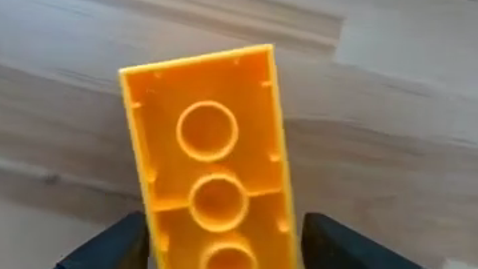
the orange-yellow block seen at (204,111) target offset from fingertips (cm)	left 1 / up 3 / back 1
